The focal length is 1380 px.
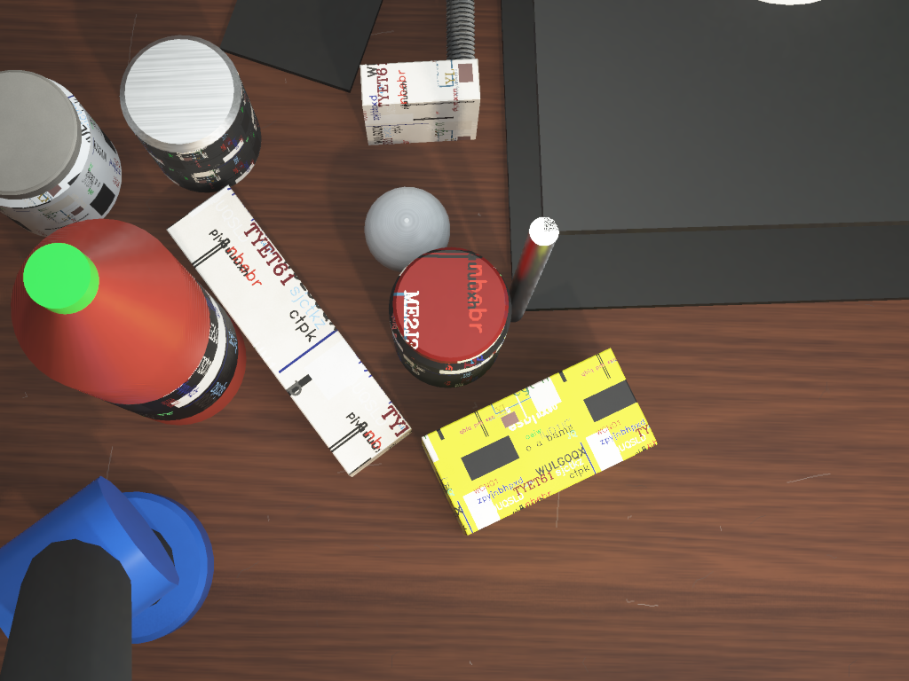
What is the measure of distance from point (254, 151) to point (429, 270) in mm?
189

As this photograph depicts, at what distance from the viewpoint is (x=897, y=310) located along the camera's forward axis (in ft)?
3.086

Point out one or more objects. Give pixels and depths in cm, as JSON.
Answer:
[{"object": "ball", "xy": [406, 226], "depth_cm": 88.5}, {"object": "jar", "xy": [449, 317], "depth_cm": 80.2}]

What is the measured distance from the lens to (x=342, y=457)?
0.884 metres

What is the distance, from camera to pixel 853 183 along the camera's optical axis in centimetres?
68.9

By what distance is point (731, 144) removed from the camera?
690 millimetres

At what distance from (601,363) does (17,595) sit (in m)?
0.362

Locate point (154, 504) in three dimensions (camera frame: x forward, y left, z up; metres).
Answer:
(0.879, 0.190, -0.104)

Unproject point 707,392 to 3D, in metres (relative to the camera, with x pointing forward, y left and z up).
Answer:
(0.931, -0.171, -0.035)

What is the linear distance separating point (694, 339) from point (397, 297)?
0.780 feet

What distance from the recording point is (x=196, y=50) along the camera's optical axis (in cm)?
84.2

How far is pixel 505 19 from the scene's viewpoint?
95.3cm

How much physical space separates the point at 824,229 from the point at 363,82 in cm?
32.8

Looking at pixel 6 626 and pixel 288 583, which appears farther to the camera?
pixel 288 583

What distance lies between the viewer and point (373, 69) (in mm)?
862

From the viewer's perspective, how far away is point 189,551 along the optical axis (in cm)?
87.6

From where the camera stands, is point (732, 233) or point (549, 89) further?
point (732, 233)

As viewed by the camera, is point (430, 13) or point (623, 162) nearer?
point (623, 162)
